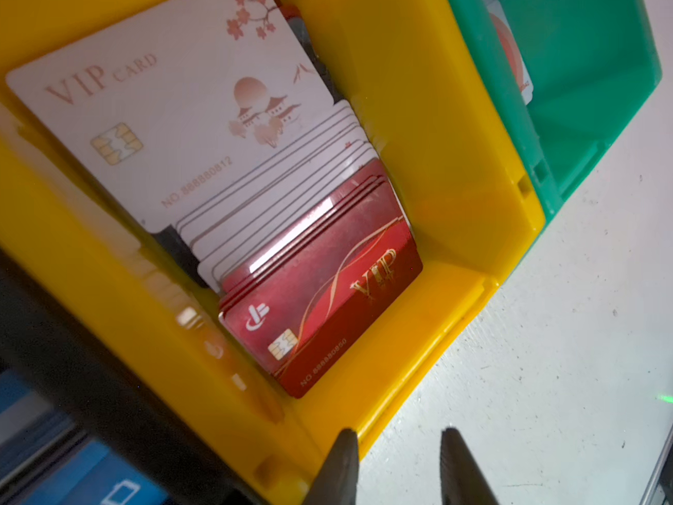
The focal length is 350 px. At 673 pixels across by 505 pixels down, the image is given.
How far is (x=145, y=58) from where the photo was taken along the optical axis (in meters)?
0.127

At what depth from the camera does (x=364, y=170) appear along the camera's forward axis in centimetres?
15.9

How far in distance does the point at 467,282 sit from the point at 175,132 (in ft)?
0.425

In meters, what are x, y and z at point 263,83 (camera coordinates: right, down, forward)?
(-0.026, -0.061, 0.141)

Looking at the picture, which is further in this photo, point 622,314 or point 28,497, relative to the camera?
point 622,314

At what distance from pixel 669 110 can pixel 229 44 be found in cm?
41.9

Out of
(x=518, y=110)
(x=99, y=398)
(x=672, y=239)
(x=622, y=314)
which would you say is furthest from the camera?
(x=672, y=239)

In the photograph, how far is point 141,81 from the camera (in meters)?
0.127

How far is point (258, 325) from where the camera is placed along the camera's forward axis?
0.474 feet

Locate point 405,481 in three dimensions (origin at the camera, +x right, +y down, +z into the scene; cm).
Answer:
(4.1, 12.2, 19.3)

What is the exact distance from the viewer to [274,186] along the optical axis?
5.70 inches

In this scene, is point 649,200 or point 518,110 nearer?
point 518,110

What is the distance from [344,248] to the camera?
15.8 cm

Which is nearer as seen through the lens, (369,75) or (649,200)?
(369,75)

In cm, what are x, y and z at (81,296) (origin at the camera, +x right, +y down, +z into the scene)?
(-4.5, 0.8, 7.3)

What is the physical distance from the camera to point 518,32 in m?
0.191

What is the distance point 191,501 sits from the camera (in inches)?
3.16

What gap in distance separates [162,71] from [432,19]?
0.091m

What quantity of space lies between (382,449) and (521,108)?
170 mm

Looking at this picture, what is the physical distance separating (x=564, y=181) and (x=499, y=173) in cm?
9.5

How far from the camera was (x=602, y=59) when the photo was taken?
0.165 m

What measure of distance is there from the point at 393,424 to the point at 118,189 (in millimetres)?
161

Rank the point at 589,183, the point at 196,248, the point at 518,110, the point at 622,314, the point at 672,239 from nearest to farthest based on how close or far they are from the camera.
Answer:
the point at 518,110, the point at 196,248, the point at 589,183, the point at 622,314, the point at 672,239
